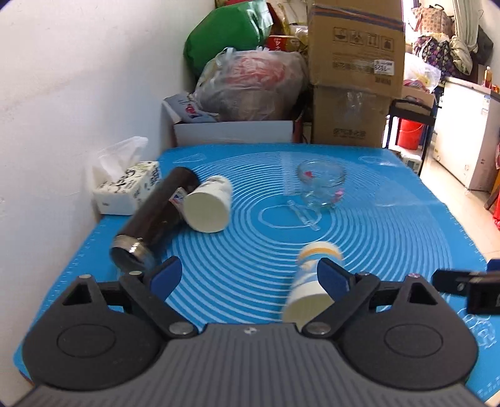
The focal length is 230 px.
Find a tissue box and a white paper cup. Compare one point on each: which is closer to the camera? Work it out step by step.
Tissue box: pixel (122, 197), depth ≈ 36.1 cm
White paper cup: pixel (207, 207), depth ≈ 32.0 cm
Compare the depths: 32.0 < 36.1
Closer: white paper cup
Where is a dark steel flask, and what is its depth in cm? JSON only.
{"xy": [137, 246], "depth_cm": 24.1}
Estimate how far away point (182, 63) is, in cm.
72.1
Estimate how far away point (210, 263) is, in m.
0.291
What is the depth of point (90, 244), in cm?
32.1
